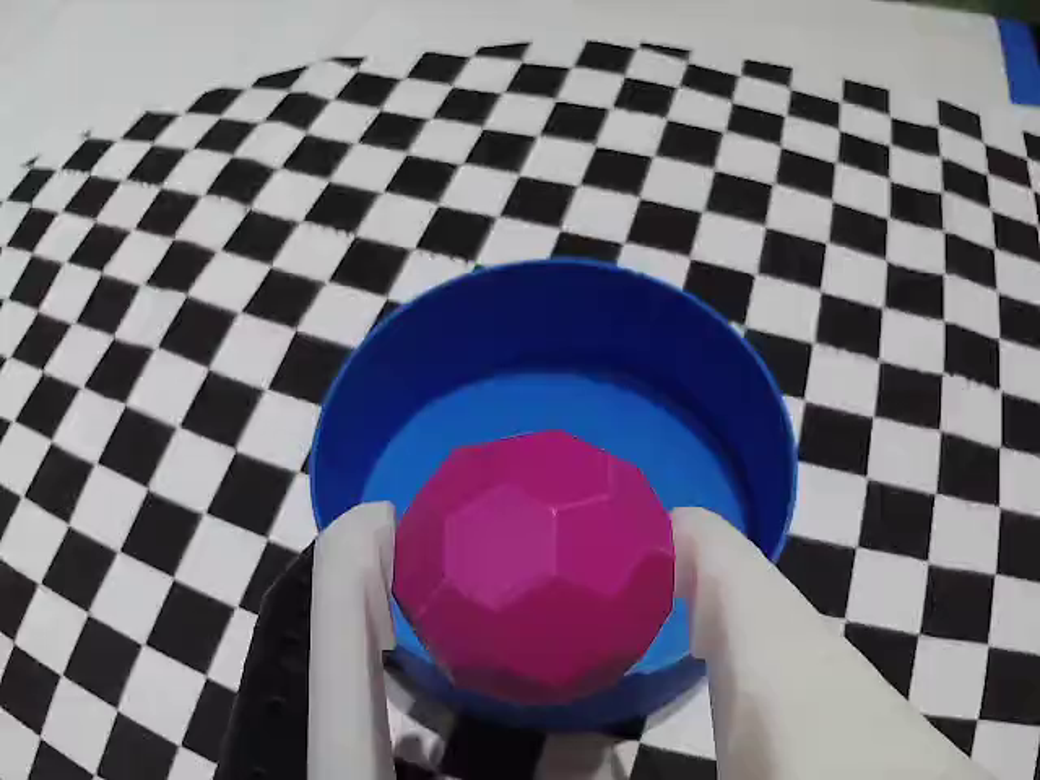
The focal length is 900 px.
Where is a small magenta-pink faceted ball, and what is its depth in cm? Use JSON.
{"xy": [537, 553], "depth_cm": 10.4}
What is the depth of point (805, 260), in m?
0.26
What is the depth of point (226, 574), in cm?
20.0
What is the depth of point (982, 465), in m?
0.22
